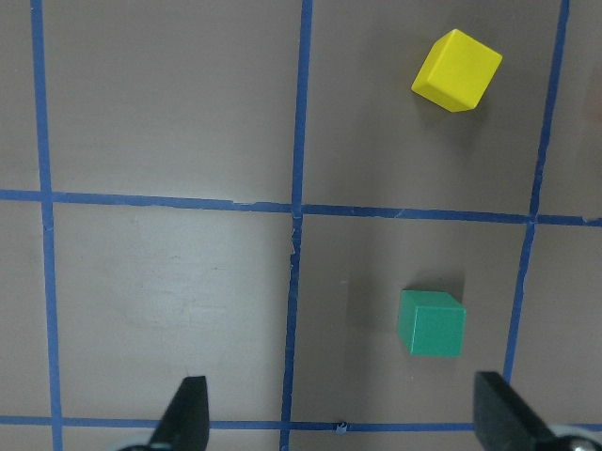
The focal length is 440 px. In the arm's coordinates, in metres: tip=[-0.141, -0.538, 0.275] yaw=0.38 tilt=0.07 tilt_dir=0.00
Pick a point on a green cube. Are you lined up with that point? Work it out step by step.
Green cube: at (431, 317)
Going straight down, the gripper lands at: (299, 245)
Offset right in the picture ≈ 0.119 m
Offset up in the picture ≈ -0.063 m
Picture right, in the arm's axes = (cos(yaw), sin(yaw)) = (cos(0.38), sin(0.38)) = (0.929, 0.371)
Picture up, in the arm's axes = (-sin(yaw), cos(yaw)) = (-0.371, 0.929)
Move = offset right × picture right + offset up × picture up = 0.119 × (0.929, 0.371) + (-0.063) × (-0.371, 0.929) = (0.134, -0.014) m
New position = tip + move = (-0.141, -0.538) + (0.134, -0.014) = (-0.007, -0.552) m
Length of the move = √(0.134² + (-0.014)²) = 0.135 m
Lined up (within 0.02 m)? 0.135 ≥ 0.02, so no
